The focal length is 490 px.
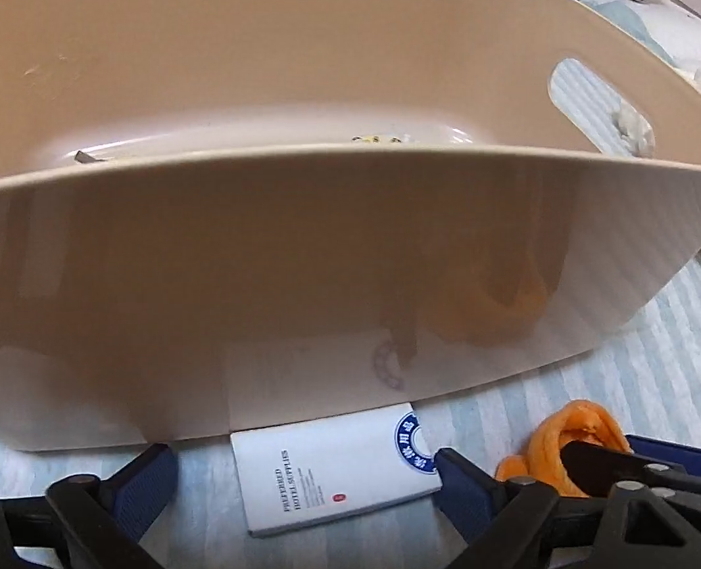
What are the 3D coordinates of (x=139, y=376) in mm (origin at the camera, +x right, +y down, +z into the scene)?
(-45, 19, 97)

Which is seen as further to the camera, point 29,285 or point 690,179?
point 690,179

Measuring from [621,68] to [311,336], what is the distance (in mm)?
203

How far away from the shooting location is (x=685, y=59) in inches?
21.36

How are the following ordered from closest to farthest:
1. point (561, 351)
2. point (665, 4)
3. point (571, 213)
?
point (571, 213) → point (561, 351) → point (665, 4)

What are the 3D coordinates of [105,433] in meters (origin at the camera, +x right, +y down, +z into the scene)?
(-0.067, 0.040, 0.118)

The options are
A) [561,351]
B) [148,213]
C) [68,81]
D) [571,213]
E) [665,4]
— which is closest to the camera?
[148,213]

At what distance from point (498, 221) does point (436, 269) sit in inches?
0.61

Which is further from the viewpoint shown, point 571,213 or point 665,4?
point 665,4

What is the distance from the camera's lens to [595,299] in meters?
0.138

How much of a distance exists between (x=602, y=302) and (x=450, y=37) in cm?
19.1

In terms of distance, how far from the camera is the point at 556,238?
99 mm

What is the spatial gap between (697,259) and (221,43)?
32.9 cm

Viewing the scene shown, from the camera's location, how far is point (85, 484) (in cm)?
8.8

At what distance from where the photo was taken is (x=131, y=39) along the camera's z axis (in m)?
0.206

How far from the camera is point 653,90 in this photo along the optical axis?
0.584 ft

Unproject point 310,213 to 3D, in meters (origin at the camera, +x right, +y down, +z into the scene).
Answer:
(-0.006, -0.011, 0.072)

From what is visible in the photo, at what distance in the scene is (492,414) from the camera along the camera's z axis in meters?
0.176

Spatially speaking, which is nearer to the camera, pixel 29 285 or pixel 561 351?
pixel 29 285

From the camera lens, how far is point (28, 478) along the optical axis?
123 millimetres

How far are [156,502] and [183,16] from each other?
8.55 inches

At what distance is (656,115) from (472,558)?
0.202 meters

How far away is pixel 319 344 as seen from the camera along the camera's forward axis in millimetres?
106
